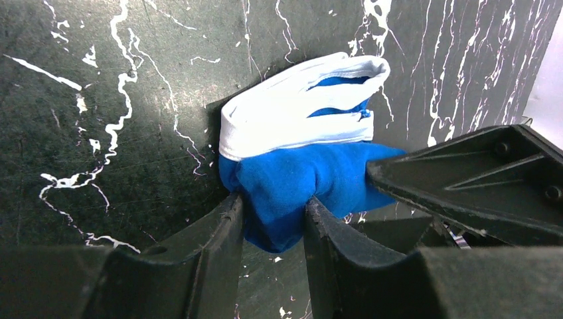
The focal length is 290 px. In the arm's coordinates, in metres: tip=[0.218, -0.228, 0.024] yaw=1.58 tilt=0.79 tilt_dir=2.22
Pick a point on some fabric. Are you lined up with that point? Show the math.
Fabric: pixel (296, 155)
Where the gripper would land if it went straight down: (256, 185)
Gap right in the picture ≈ 0.006 m
Gap up in the picture ≈ 0.025 m
Picture right, in the arm's axes = (cos(yaw), sin(yaw)) = (cos(1.58), sin(1.58)) = (-0.009, 1.000)
Picture up, in the arm's axes = (-sin(yaw), cos(yaw)) = (-1.000, -0.009)
Move = gap right * picture right + gap up * picture up = 0.006 * (-0.009, 1.000) + 0.025 * (-1.000, -0.009) = (-0.025, 0.006) m
New position = tip + move = (0.218, -0.228) + (-0.025, 0.006) = (0.193, -0.222) m
Distance to move = sqrt((-0.025)^2 + 0.006^2) = 0.026 m
Lined up (within 0.02 m)? 0.026 >= 0.02, so no
